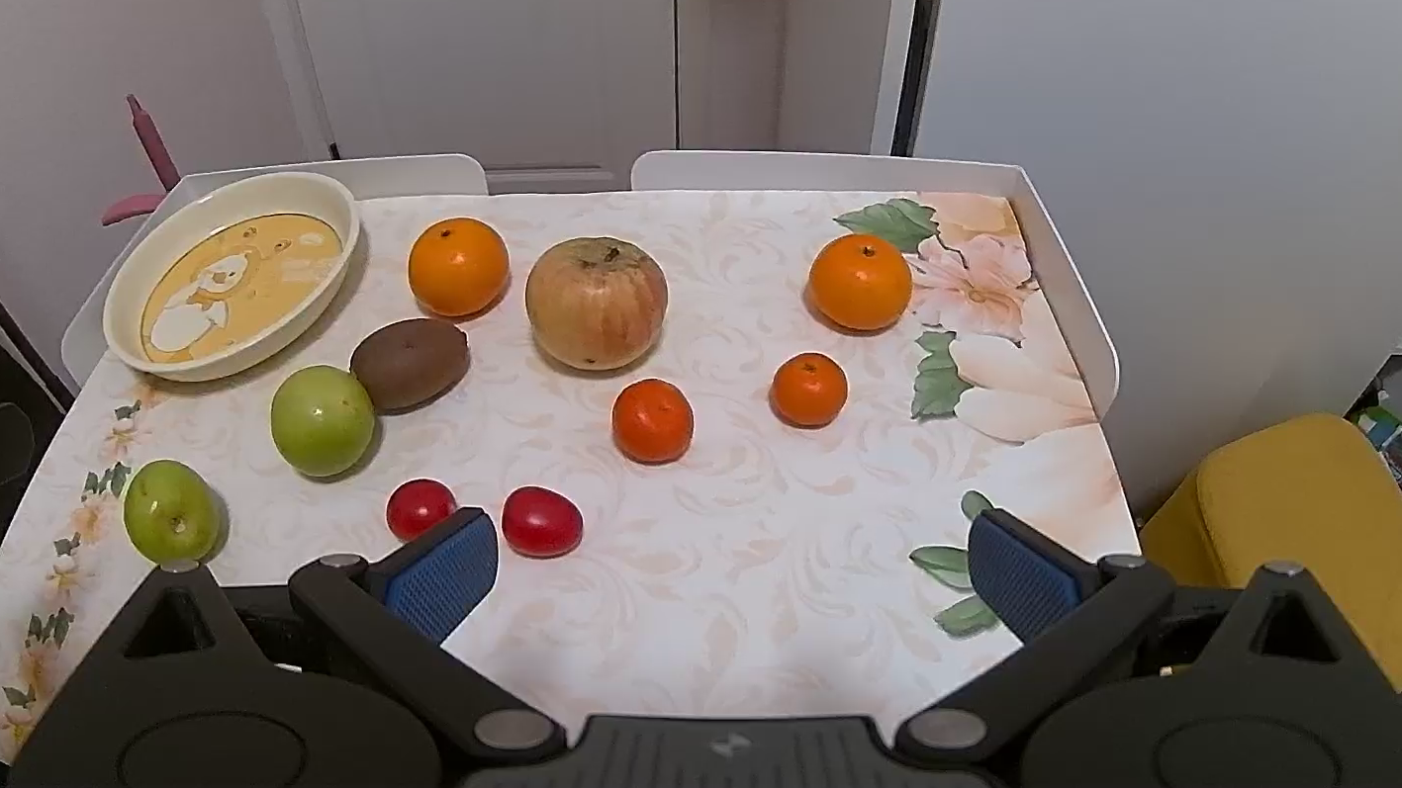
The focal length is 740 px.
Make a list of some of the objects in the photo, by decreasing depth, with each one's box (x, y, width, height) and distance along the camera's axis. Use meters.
white yellow plate: [103, 171, 257, 211], 0.436 m
orange fruit: [806, 233, 106, 99], 0.398 m
orange fruit: [408, 218, 102, 99], 0.396 m
orange fruit: [771, 353, 78, 75], 0.356 m
brown kiwi: [350, 317, 120, 96], 0.352 m
orange fruit: [611, 379, 83, 85], 0.338 m
green apple: [270, 365, 106, 113], 0.313 m
red cherry tomato: [502, 486, 82, 72], 0.304 m
red cherry tomato: [386, 479, 70, 63], 0.302 m
green apple: [123, 460, 99, 105], 0.270 m

